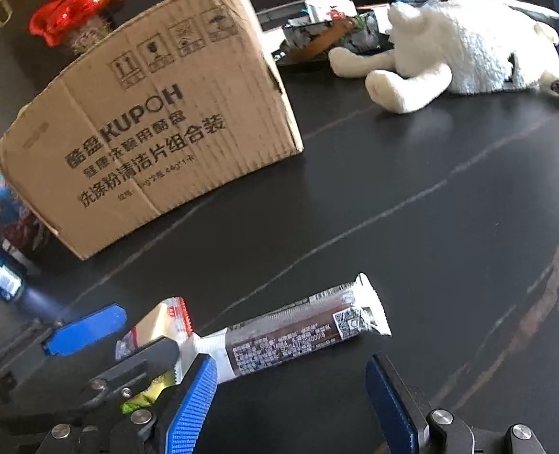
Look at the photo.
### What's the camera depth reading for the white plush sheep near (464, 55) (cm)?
21

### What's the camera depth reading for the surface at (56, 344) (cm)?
13

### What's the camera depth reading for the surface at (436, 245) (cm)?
14

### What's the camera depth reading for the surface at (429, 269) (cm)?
14

